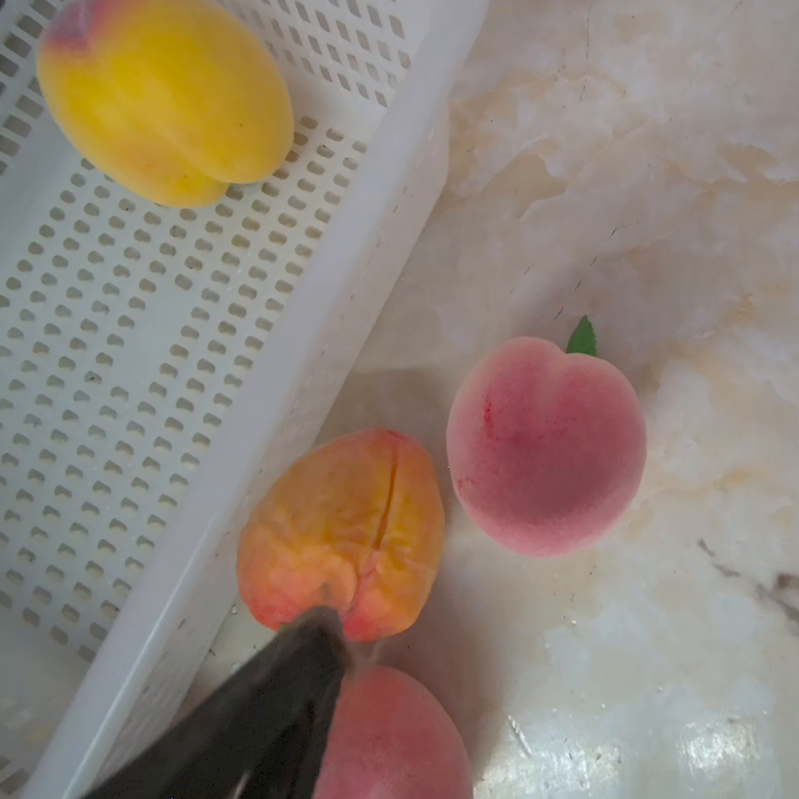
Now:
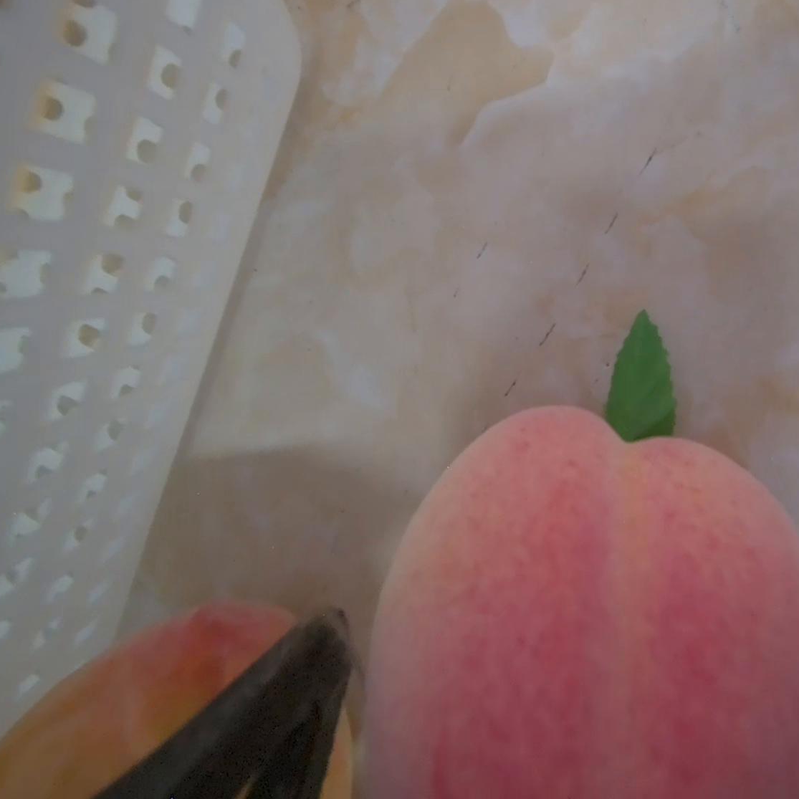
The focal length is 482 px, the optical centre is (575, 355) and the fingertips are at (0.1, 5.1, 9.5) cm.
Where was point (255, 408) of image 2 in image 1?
[394, 347]
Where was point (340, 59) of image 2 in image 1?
[461, 174]
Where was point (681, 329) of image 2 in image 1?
[627, 314]
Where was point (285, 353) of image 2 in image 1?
[415, 317]
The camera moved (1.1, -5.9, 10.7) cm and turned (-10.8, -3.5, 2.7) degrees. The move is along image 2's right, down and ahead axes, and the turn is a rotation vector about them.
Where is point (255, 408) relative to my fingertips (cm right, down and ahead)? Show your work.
Match in image 1: (394, 347)
Lens distortion: small
Without the rotation = (394, 347) rotated by (10.8, 3.5, -2.7) degrees = (421, 264)
Shift in x = 421 - 255 = 166 px
Pixels from centre = 421 - 575 = -154 px
Depth = (focal length * move right - pixels from centre * move ahead) / shift = (482 * 1.1 - (-154) * 10.7) / 166 = (530.2 - (-1647.8)) / 166 = 2178 / 166 = 13.1 cm
Right of the camera = (x - centre x) * depth / focal length = (255 - 575) * 13.1 / 482 = -8.7 cm
Down from the camera = (y - centre y) * depth / focal length = (408 - 355) * 13.1 / 482 = 1.4 cm
From the fingertips = (right, down, depth) - fingertips = (-8.7, 1.4, 13.1) - (0.1, 5.1, 9.5) = (-8.8, -3.7, 3.6) cm
If I closed now, would that point be between the fingertips? no
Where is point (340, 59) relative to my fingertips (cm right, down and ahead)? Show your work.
Match in image 1: (461, 174)
Lens distortion: small
Without the rotation = (461, 174) rotated by (10.8, 3.5, -2.7) degrees = (471, 70)
Shift in x = 471 - 340 = 131 px
Pixels from centre = 471 - 575 = -104 px
Depth = (focal length * move right - pixels from centre * move ahead) / shift = (482 * 1.1 - (-104) * 10.7) / 131 = (530.2 - (-1112.8)) / 131 = 1643 / 131 = 12.5 cm
Right of the camera: about -6.1 cm
Down from the camera: about -7.2 cm
From the fingertips = (right, down, depth) - fingertips = (-6.1, -7.2, 12.5) - (0.1, 5.1, 9.5) = (-6.2, -12.3, 3.0) cm
If I closed now, would that point be between the fingertips? no
